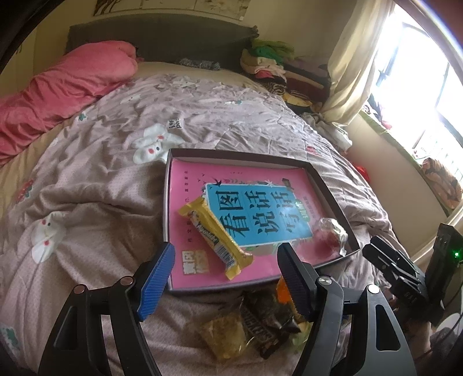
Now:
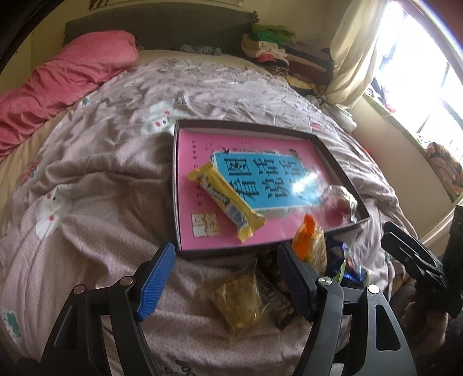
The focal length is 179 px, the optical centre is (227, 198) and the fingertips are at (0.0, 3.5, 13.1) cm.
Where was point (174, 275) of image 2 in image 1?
[165, 310]
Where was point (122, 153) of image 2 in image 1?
[115, 185]
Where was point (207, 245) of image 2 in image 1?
[196, 282]
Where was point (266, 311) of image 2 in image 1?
[251, 343]
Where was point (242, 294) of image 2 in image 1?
[228, 330]
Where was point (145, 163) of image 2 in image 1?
[136, 197]
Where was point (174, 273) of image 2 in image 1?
[165, 309]
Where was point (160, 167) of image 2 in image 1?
[151, 201]
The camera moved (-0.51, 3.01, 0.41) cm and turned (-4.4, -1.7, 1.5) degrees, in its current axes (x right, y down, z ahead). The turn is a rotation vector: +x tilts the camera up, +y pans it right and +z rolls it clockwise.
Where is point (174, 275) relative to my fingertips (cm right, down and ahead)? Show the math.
In image 1: (165, 310)
Lens distortion: too large to triangulate
Estimated depth ≈ 14.8 cm
Right of the camera ≈ -4.8 cm
Down from the camera ≈ 7.0 cm
Offset = (right, down, depth) - fingertips = (-4.8, 7.0, 14.8) - (0.0, 3.5, 13.1) = (-4.8, 3.5, 1.7) cm
Between the fingers? no
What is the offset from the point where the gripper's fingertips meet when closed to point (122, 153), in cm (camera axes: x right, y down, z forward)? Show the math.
In image 1: (115, 185)
Lens distortion: too large to triangulate
Estimated depth ≈ 20.2 cm
Right of the camera ≈ -13.9 cm
Down from the camera ≈ -6.0 cm
Offset = (right, down, depth) - fingertips = (-13.9, -6.0, 20.2) - (0.0, 3.5, 13.1) = (-13.9, -9.5, 7.1) cm
Between the fingers? no
